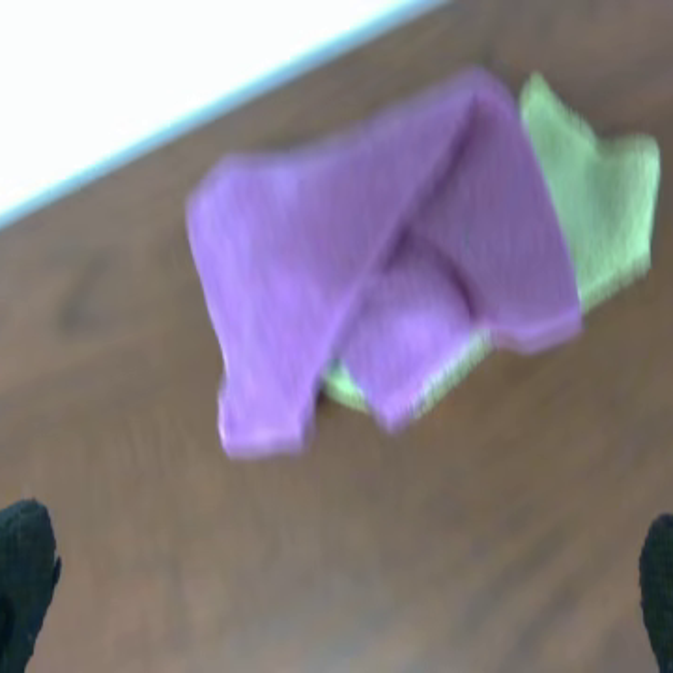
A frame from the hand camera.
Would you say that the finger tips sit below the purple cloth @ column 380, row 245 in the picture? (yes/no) yes
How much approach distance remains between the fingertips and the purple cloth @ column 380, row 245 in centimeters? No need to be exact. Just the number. 18
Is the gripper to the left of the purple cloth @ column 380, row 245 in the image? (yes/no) yes
